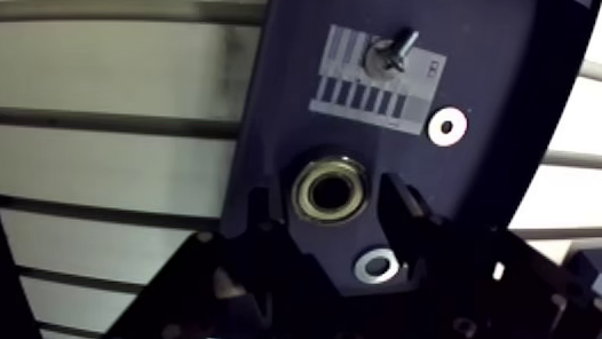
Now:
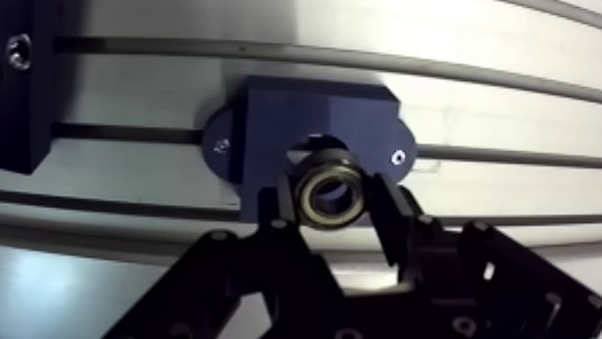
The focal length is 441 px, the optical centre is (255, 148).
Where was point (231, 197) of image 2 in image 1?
hidden
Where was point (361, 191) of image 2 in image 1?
moved
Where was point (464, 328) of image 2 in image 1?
on the gripper
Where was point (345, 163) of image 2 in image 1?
moved
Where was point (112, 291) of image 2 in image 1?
out of view
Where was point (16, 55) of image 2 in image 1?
hidden
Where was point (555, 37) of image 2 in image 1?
out of view
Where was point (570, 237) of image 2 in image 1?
out of view
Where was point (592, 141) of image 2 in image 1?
out of view
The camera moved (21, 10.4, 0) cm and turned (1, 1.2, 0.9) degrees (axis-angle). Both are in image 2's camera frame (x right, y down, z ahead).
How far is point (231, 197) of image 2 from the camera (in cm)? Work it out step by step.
Same point in image 1: hidden, so can't triangulate
Estimated depth ≈ 25.7 cm
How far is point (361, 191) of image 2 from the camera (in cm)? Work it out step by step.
Same point in image 1: it moved, so can't triangulate
Estimated depth ≈ 17.5 cm
